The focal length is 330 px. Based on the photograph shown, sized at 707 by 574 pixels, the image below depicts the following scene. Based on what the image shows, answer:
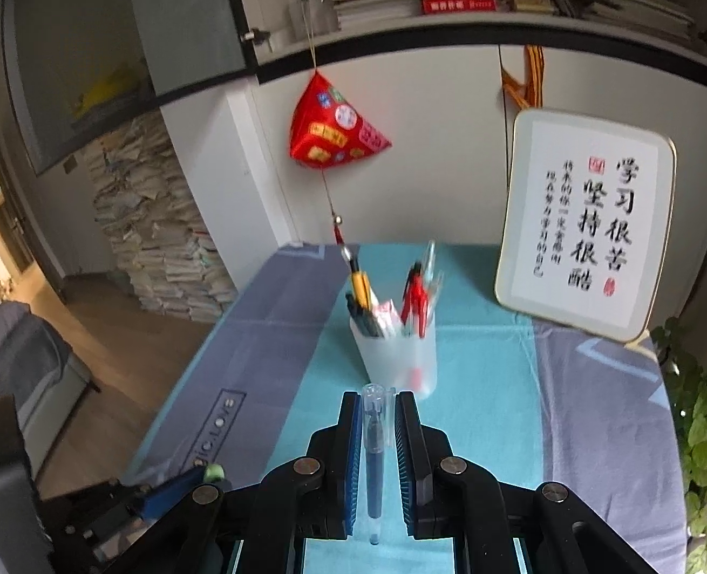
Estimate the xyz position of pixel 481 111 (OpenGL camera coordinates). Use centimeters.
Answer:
(23.0, 33.3, -52.7)

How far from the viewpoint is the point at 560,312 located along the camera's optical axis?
326mm

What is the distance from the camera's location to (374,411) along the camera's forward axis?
0.397 feet

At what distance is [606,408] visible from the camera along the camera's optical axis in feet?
0.773

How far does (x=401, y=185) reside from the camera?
683mm

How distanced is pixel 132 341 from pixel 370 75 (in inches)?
63.69

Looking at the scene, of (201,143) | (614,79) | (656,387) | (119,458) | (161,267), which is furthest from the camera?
(161,267)

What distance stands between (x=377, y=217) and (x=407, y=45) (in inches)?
15.46

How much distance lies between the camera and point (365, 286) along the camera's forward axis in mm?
289

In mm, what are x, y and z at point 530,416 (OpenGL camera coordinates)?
(162, -117, -258)

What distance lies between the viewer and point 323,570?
7.53 inches

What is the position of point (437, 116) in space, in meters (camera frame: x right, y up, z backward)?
(0.154, 0.329, -0.563)

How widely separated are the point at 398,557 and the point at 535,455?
144mm

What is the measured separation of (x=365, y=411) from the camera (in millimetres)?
121

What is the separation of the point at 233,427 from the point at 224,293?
3.082ft

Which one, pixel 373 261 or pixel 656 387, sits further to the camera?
pixel 373 261

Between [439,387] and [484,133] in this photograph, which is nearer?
[439,387]

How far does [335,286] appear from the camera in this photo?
0.483 m

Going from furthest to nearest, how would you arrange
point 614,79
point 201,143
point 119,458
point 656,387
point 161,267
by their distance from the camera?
point 161,267 > point 119,458 > point 201,143 > point 614,79 > point 656,387

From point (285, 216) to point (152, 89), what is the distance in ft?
1.763

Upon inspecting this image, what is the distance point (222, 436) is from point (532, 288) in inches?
15.22

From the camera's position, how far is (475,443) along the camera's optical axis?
0.254 meters

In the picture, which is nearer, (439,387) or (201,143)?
(439,387)
